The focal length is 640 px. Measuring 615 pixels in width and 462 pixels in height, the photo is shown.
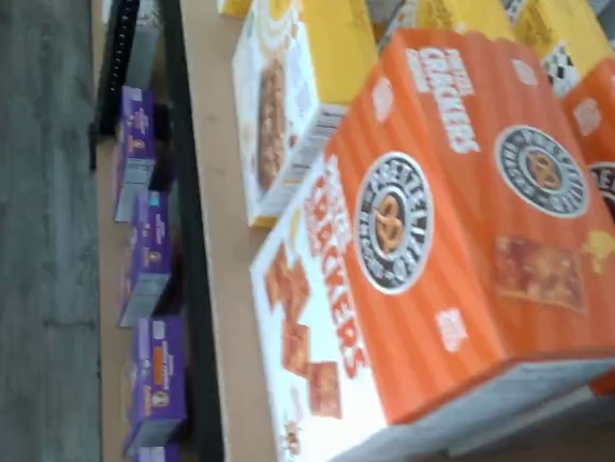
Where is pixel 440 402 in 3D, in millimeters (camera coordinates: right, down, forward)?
(48, 62, 235)

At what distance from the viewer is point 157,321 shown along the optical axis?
33.83 inches

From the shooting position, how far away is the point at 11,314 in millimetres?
1068

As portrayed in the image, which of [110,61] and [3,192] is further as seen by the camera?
[3,192]

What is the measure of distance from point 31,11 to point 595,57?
4.230 ft

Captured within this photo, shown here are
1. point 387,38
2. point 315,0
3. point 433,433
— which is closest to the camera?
point 433,433

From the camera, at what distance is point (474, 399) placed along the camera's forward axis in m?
0.239

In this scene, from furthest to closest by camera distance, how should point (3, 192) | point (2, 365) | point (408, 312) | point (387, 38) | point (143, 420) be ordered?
point (3, 192) → point (2, 365) → point (143, 420) → point (387, 38) → point (408, 312)

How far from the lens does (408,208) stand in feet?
0.802

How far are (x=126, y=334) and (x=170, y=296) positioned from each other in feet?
0.303

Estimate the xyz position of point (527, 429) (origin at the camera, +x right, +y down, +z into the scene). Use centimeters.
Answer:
(12.1, 10.9, 35.5)

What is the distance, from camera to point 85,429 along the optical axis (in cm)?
101.6

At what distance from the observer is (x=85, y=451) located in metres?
1.000

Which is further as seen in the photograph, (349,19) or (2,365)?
(2,365)

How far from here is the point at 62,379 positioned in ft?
3.422

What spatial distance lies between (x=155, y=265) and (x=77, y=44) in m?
0.735

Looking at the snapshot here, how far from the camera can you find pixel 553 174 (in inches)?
9.53

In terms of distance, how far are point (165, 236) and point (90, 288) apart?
289 mm

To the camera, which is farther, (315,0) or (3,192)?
(3,192)

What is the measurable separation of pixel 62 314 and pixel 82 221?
0.187 m

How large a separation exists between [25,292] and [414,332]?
3.281ft

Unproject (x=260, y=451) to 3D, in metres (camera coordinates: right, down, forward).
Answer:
(-0.027, 0.125, 0.366)

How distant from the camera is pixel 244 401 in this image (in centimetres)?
37.8
